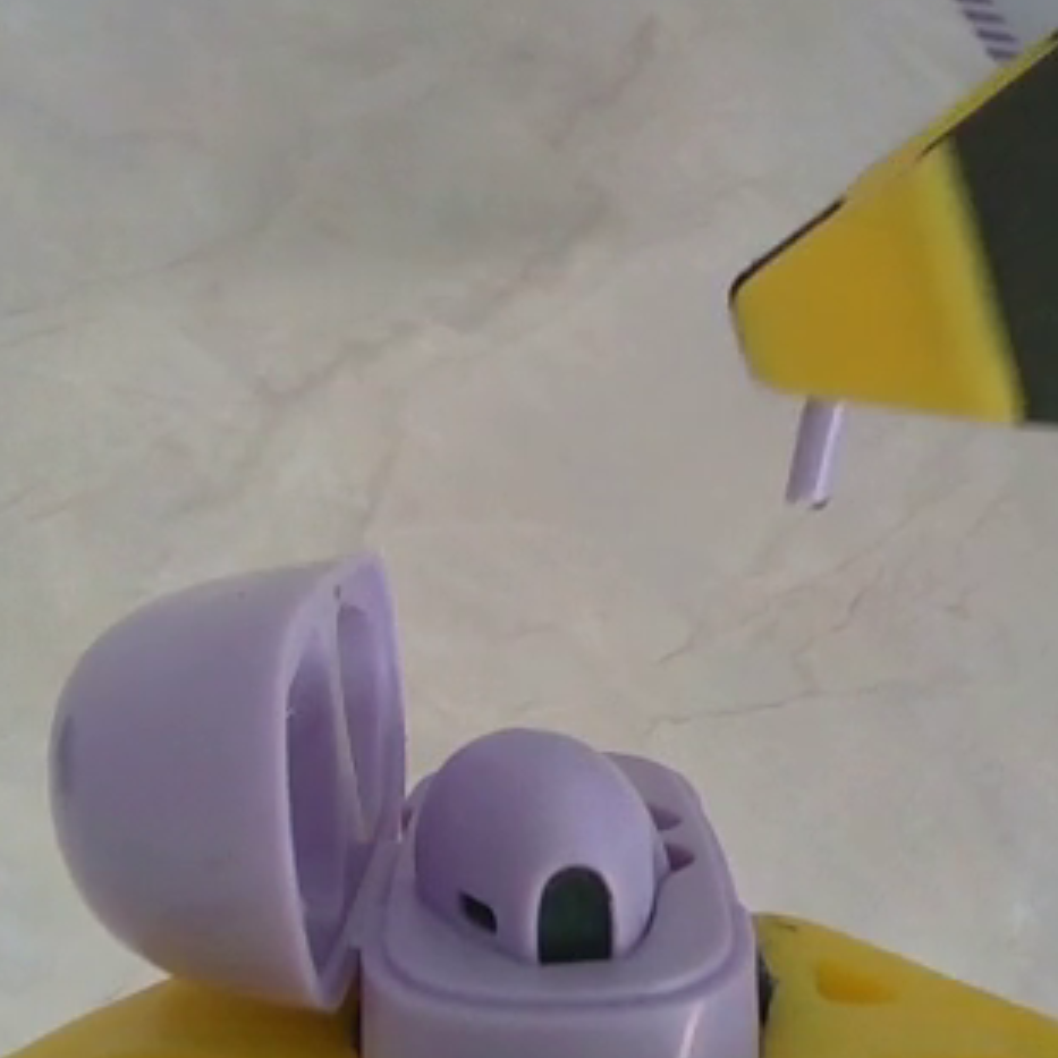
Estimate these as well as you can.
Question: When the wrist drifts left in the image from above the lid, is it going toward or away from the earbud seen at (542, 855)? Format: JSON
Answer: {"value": "away from"}

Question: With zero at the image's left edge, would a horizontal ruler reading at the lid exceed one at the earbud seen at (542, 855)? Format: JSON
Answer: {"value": "no"}

